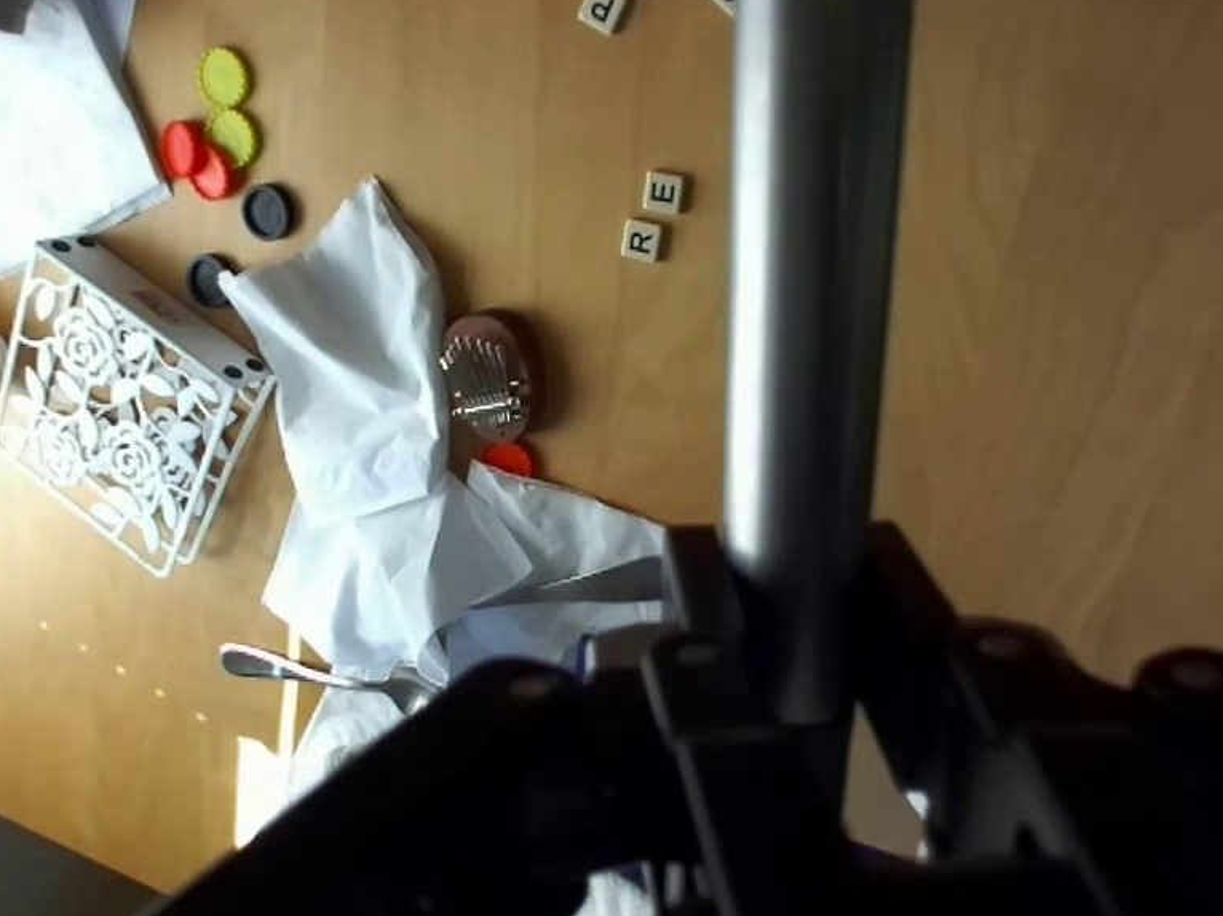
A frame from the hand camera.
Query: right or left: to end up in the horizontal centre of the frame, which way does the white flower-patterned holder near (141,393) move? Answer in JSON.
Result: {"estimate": "right"}
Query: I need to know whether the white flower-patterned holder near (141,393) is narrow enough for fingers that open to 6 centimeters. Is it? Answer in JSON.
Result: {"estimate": false}
